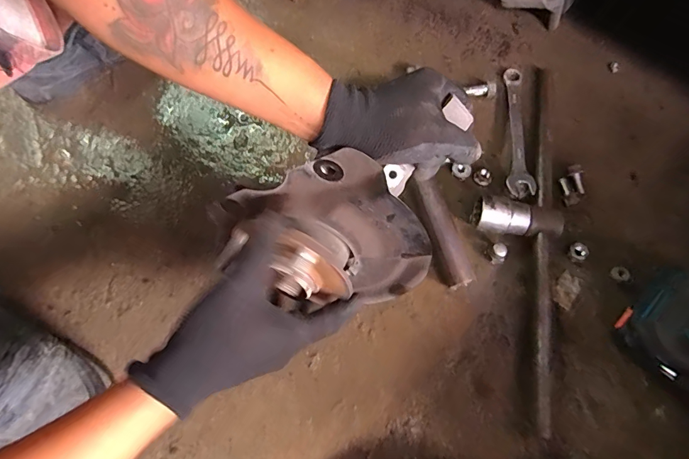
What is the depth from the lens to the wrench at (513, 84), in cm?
53.5
